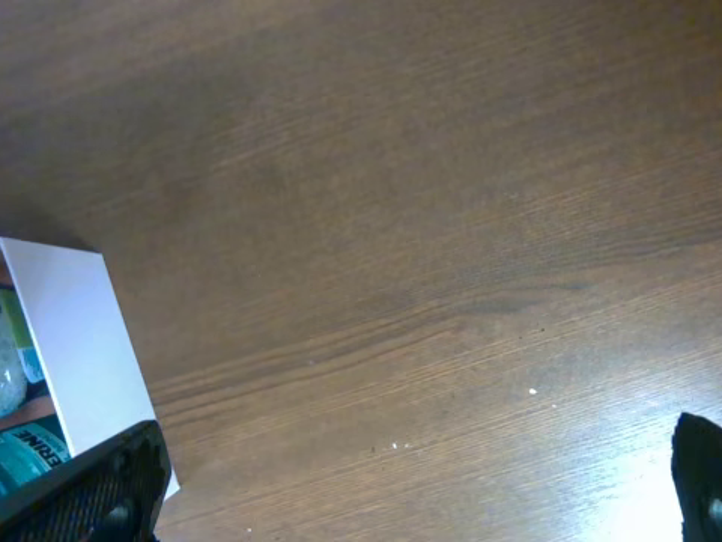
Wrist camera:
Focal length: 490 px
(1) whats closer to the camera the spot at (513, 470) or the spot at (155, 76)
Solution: spot at (513, 470)
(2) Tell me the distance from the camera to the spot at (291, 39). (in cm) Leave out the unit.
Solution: 38.9
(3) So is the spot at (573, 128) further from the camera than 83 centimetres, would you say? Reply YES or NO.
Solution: NO
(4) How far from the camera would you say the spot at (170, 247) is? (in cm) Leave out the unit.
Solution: 38.8
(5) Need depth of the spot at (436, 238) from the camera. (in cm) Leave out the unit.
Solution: 36.3
